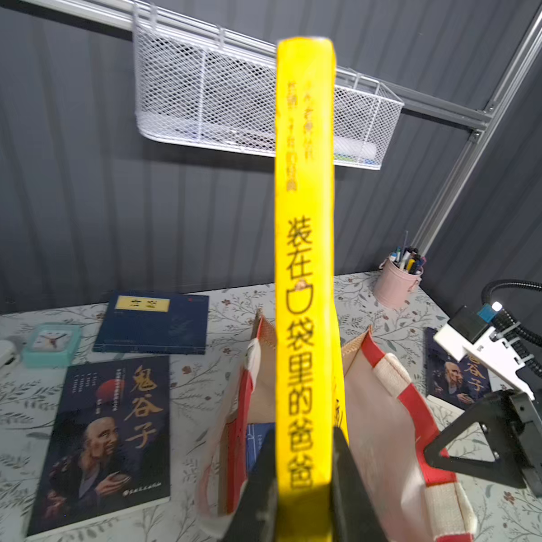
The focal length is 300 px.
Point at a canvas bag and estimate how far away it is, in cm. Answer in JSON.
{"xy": [420, 503], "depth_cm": 28.3}
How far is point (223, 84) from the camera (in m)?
0.40
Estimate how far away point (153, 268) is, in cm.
63.0
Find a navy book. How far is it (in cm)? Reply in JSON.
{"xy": [152, 322], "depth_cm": 58.4}
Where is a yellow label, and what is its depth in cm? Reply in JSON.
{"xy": [131, 303], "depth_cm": 59.9}
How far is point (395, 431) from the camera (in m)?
0.33
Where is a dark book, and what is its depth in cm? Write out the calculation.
Location: (104, 477)
Edges: (96, 363), (98, 517)
Span in the image = √((98 − 96)² + (517 − 363)²) = 154 px
Physical span ≈ 20.5 cm
Depth = focal length × physical span / span in the image = 300 × 20.5 / 154 = 39.9 cm
